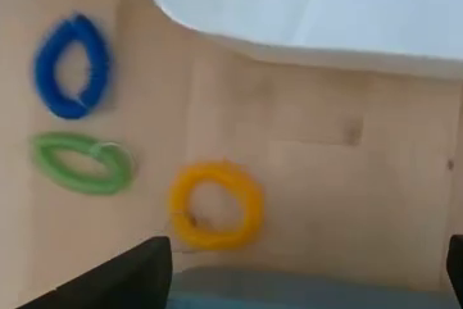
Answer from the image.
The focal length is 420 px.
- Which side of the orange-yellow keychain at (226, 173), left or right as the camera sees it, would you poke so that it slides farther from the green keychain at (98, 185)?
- Left
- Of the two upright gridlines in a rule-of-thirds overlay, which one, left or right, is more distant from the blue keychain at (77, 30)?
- Right
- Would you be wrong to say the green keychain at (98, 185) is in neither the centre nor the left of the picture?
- Yes
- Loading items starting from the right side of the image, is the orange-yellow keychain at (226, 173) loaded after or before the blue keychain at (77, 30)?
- Before
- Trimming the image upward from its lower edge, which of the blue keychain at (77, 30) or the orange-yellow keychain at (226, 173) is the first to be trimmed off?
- The orange-yellow keychain
